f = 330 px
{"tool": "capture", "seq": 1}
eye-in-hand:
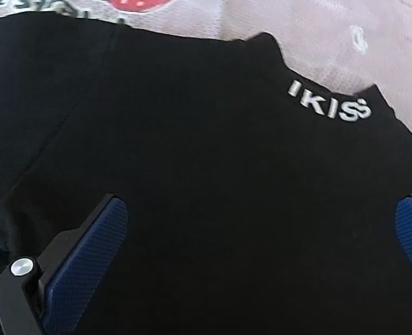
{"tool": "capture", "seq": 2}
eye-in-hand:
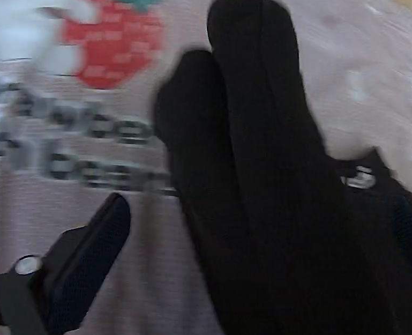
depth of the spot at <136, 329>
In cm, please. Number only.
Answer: 16.7
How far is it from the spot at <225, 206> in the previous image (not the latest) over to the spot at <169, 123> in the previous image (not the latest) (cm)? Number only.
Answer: 6.3
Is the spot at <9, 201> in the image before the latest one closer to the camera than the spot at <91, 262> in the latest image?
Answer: nope
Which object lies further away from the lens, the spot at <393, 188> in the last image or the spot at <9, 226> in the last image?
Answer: spot at <393, 188> in the last image
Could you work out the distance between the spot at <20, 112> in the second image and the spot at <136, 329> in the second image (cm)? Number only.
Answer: 13.6
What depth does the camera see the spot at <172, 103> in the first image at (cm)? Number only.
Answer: 21.5
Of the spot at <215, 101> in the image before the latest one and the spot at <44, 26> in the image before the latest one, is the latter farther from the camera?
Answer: nope
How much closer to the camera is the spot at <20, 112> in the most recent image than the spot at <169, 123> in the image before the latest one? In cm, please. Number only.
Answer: 4.1
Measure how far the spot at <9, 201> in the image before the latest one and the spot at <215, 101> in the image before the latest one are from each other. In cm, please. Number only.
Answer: 15.2
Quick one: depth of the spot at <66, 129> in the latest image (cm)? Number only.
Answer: 18.4
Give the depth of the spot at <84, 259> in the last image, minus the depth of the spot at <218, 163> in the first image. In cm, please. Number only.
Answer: -13.1
